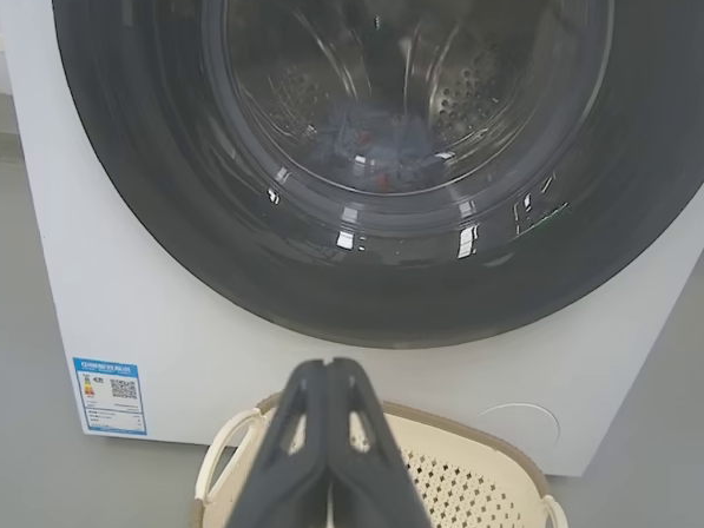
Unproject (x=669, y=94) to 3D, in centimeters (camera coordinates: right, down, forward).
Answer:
(22.0, -11.7, 40.0)

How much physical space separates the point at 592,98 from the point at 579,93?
11 millimetres

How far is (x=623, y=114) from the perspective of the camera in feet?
1.377

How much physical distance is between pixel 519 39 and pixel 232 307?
0.339 m

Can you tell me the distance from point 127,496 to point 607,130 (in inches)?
22.55

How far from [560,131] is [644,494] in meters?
0.476

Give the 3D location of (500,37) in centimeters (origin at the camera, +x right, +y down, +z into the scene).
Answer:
(11.6, -17.7, 45.2)

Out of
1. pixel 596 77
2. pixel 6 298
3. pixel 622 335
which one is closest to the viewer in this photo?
pixel 596 77

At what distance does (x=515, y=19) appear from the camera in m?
0.442

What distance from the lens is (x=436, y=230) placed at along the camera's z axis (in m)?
0.498

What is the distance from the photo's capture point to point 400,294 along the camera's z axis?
0.491 metres

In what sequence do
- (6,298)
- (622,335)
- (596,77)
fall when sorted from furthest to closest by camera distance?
1. (6,298)
2. (622,335)
3. (596,77)

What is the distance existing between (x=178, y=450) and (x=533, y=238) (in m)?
0.460

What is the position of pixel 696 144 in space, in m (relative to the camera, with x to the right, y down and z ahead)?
(0.243, -0.084, 0.407)

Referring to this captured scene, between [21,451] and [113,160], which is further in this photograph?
[21,451]

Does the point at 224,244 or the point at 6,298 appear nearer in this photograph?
the point at 224,244

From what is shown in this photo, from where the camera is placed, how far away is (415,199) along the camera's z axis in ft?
1.665

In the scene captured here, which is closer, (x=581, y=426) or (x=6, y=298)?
(x=581, y=426)

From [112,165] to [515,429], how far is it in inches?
18.80

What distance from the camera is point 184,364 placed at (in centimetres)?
58.1

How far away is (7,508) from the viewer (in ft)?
1.849

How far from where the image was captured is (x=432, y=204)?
507 mm

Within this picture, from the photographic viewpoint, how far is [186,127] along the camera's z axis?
1.472ft
